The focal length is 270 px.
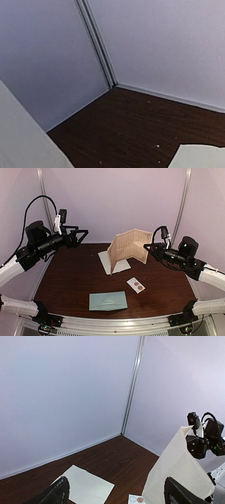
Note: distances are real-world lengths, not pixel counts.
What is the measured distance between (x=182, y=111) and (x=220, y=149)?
19.2 centimetres

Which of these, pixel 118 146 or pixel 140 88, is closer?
pixel 118 146

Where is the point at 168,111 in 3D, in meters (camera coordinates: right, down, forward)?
(0.158, 0.074, 0.744)

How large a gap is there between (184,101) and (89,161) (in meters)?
0.32

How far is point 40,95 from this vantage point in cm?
86.9

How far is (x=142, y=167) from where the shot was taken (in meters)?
0.58

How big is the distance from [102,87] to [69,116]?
0.18 m

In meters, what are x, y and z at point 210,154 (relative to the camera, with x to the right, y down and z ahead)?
(0.213, 0.145, 0.544)

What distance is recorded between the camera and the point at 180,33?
2.231 feet

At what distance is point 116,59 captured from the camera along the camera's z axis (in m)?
0.95

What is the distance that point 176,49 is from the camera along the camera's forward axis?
0.72m

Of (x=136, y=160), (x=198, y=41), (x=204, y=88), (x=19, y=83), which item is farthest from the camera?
(x=19, y=83)

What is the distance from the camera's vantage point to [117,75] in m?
0.99

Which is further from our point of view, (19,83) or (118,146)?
(19,83)

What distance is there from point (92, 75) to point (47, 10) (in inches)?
11.40

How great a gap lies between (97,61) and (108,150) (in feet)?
1.38

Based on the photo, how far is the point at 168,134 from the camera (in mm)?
651

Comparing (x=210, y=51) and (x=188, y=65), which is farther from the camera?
(x=188, y=65)

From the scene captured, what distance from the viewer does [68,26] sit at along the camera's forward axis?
904 mm

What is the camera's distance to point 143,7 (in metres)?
0.73

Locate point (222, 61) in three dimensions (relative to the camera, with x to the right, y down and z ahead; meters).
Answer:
(0.267, -0.054, 0.622)

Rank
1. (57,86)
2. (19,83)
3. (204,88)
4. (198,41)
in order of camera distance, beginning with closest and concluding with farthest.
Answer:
(198,41), (204,88), (19,83), (57,86)

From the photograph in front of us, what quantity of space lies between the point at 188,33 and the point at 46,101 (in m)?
0.51
